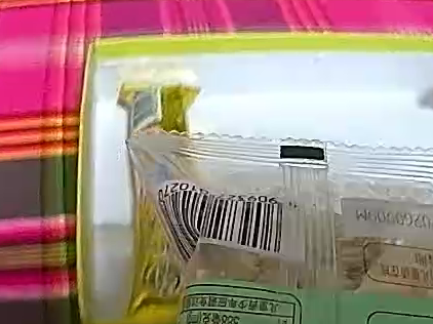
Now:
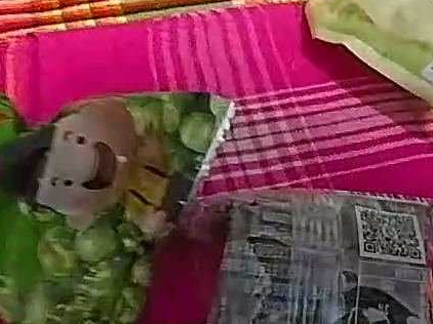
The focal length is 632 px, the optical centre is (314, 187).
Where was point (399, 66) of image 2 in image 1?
out of view
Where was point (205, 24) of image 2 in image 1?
out of view
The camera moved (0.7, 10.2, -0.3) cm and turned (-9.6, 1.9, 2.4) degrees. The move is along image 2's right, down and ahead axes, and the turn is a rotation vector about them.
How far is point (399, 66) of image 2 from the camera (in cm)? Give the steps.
In image 1: out of view, so can't triangulate
Depth by eye ≈ 16.7 cm
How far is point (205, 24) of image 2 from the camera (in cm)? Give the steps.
In image 1: out of view, so can't triangulate
Depth by eye ≈ 19.3 cm
